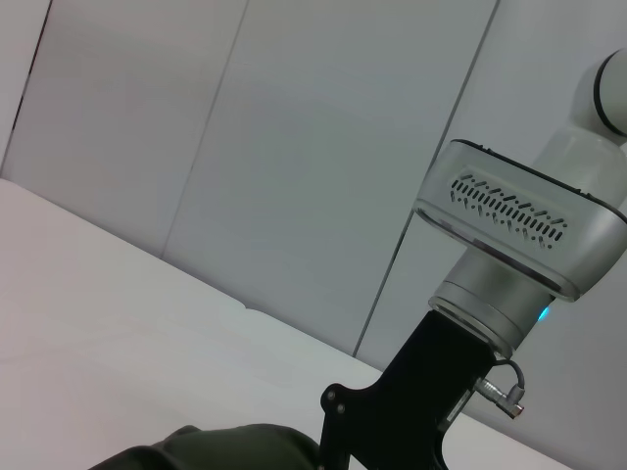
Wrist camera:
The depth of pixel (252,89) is 97.3cm.
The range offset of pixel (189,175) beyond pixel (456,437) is 27.2cm.
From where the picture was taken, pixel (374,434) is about 36.6cm away.
